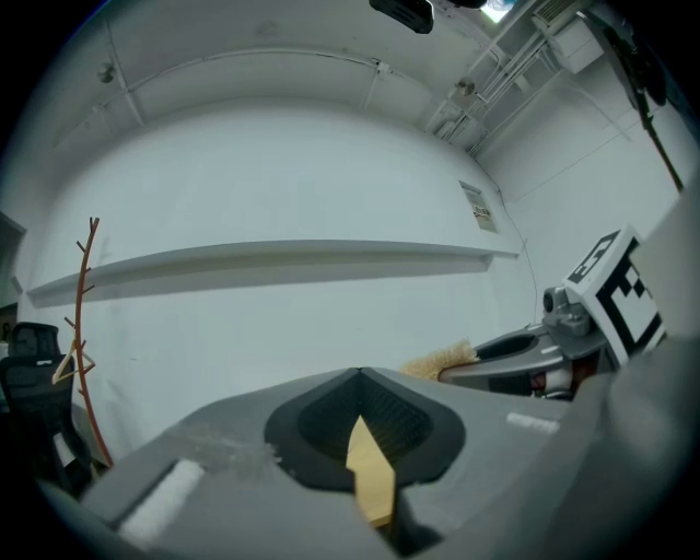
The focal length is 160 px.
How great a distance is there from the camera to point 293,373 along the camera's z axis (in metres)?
0.68

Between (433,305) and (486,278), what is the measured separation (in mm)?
788

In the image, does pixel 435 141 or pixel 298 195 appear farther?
pixel 435 141

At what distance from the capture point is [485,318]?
1.15m

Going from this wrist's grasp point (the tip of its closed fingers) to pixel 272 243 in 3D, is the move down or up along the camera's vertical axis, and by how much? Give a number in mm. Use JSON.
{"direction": "up", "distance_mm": 217}

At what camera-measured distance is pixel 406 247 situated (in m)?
0.94

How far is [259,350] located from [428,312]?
963mm

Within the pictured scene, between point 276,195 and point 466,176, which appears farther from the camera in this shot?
point 466,176

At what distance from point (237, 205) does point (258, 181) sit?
0.17m

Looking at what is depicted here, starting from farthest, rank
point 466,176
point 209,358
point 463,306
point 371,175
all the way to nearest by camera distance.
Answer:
1. point 466,176
2. point 463,306
3. point 371,175
4. point 209,358

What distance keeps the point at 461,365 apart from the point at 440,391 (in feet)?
0.27

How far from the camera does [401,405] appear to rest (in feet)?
0.22

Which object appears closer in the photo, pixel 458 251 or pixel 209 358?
pixel 209 358

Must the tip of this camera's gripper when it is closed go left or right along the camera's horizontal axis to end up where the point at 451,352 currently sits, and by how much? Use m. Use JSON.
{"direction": "right", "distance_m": 0.082}

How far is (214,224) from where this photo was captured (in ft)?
1.90

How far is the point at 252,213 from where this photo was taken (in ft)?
2.11

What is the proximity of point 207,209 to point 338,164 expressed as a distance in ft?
2.45

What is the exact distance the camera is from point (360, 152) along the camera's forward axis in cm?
95.6

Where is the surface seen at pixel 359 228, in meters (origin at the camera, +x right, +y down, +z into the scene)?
(0.035, -0.260, 0.782)

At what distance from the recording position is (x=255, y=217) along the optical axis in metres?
0.64

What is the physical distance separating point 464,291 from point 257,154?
1.67 meters

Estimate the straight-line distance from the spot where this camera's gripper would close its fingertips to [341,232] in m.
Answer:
0.70

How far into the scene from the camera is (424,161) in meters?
1.19

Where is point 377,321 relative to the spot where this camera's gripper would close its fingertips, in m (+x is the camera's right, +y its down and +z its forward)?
(0.130, 0.160, 0.757)

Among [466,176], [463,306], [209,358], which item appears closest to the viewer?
[209,358]

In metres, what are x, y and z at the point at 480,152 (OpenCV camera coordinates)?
(1.814, -1.822, 1.619)

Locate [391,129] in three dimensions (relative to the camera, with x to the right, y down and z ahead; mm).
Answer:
(364, -1425, 1205)
